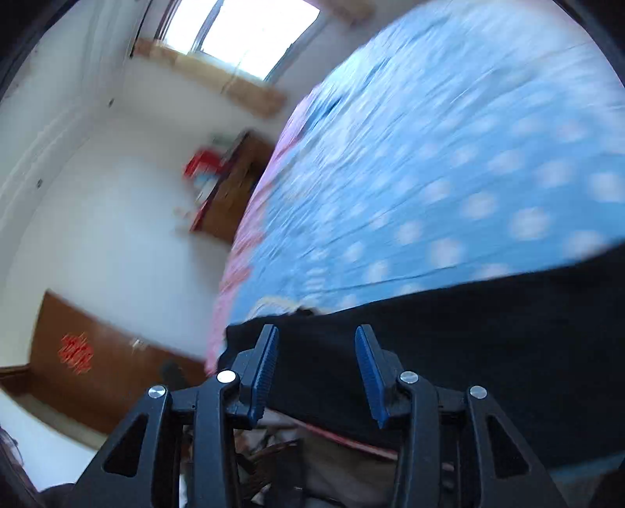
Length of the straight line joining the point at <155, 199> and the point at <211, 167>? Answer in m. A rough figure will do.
0.70 m

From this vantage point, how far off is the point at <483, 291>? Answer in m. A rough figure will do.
0.15 m

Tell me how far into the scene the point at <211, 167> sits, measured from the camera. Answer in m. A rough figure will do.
2.26 m

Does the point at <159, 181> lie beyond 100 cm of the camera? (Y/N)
Y

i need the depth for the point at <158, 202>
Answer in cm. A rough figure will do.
208 cm

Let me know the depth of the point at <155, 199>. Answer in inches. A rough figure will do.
81 in

